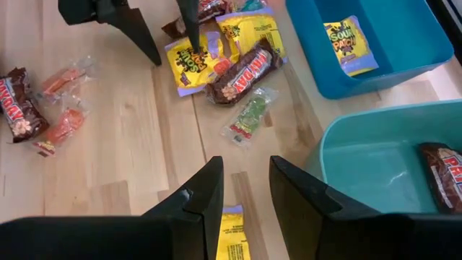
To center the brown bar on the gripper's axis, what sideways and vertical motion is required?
Correction is 8.4in right and 2.8in down.
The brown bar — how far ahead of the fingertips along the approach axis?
4.7in ahead.
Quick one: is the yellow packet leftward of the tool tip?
No.
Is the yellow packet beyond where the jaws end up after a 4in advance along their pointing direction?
Yes.
